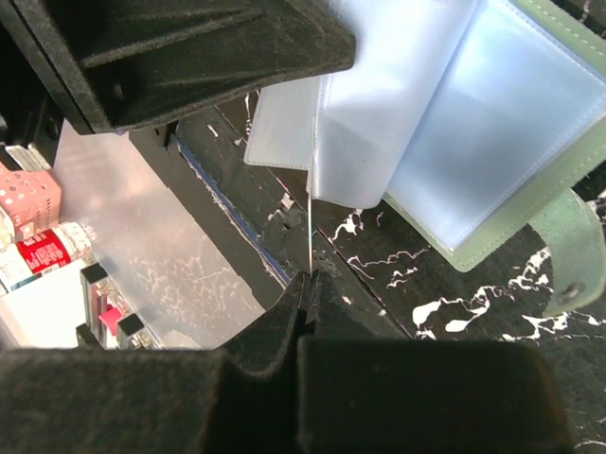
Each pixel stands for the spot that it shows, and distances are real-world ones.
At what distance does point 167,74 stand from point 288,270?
0.640 ft

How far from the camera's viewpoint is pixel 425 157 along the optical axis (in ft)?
0.560

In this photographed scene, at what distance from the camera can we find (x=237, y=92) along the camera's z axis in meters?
0.131

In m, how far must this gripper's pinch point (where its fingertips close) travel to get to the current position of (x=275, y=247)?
0.153

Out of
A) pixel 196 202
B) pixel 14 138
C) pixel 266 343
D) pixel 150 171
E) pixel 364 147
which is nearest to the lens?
pixel 266 343

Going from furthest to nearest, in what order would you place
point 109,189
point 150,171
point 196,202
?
point 109,189 → point 150,171 → point 196,202

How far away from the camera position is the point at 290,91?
0.504 ft

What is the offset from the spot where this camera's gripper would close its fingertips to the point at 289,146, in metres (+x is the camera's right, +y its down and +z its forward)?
(-0.009, -0.052, 0.021)

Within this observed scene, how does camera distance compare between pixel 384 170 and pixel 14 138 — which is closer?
pixel 14 138

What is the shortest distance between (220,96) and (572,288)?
13.2cm

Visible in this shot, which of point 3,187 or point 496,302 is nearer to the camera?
point 496,302

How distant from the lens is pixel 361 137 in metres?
0.159

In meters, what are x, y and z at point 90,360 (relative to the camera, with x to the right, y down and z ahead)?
(-0.017, 0.011, 0.034)

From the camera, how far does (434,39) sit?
0.131 meters

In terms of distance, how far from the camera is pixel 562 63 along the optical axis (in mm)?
123

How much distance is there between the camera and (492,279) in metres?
0.182

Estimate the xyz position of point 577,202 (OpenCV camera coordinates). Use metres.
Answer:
(0.098, -0.009, 0.139)

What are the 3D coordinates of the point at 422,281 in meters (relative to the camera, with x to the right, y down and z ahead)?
(0.064, 0.029, 0.213)

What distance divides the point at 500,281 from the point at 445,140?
0.071 meters

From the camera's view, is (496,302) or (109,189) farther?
(109,189)

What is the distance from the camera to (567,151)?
0.133 m

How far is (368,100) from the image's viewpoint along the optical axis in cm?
14.8

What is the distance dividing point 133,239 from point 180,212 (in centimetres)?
16.6

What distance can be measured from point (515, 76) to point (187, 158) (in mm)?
257

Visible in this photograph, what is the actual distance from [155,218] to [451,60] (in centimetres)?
36.3

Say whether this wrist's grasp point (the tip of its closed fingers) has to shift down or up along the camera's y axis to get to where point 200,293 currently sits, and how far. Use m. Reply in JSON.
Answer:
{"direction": "down", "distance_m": 0.052}

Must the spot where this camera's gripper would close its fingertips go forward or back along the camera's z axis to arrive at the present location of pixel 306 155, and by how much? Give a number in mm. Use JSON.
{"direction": "forward", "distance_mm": 24}
